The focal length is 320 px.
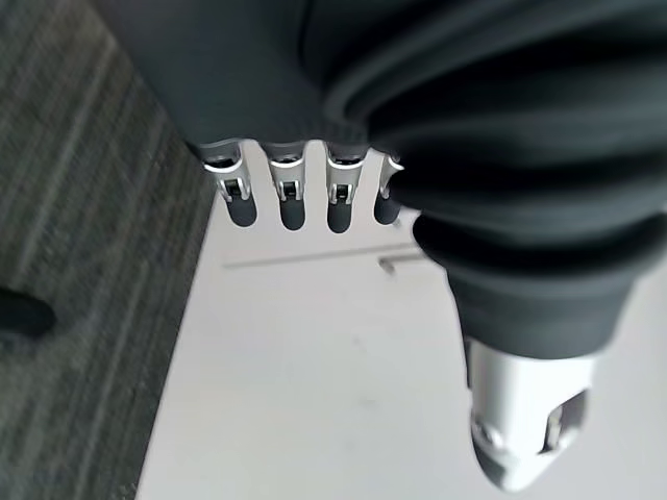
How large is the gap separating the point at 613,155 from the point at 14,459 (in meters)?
0.71

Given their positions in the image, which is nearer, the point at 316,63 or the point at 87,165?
the point at 316,63

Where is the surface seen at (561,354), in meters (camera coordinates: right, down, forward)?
(0.043, 0.017, 0.063)

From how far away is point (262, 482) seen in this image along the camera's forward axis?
417mm

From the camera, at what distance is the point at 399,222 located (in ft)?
1.31

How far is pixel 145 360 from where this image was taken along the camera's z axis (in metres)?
0.59

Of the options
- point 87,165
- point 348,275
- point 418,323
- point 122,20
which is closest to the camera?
point 122,20

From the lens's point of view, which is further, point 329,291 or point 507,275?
point 329,291

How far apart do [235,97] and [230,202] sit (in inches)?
3.49

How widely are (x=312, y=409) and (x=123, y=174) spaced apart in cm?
53.2

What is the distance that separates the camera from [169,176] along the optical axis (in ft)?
2.14

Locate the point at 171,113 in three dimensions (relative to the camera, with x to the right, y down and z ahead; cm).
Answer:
(-4.2, -4.0, 8.2)

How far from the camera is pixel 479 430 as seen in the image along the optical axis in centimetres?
8.2

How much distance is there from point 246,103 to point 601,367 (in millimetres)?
296

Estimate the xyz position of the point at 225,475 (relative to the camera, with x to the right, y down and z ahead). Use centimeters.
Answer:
(-16.0, 29.1, 46.0)

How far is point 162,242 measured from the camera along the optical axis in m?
0.63

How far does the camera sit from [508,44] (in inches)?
1.79

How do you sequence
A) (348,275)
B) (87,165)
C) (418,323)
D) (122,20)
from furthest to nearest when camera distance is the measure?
(87,165)
(348,275)
(418,323)
(122,20)

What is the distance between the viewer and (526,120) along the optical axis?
47 mm

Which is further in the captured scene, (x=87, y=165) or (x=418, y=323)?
(x=87, y=165)

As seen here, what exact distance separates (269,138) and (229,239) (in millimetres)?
592

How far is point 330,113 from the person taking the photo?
7.0cm

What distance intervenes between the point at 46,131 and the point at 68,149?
3.5cm
